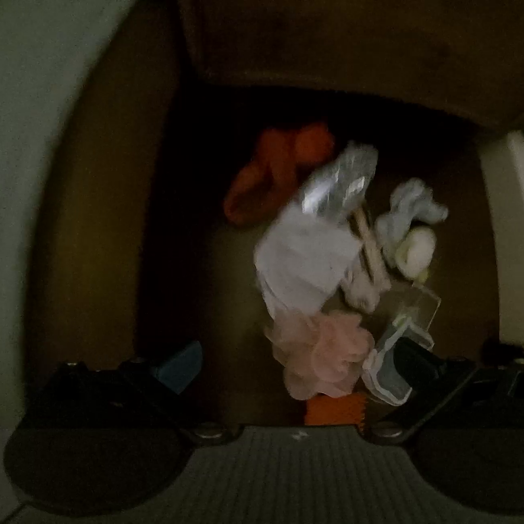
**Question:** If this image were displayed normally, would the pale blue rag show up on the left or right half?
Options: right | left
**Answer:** right

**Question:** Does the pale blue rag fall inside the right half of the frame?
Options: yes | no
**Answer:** yes

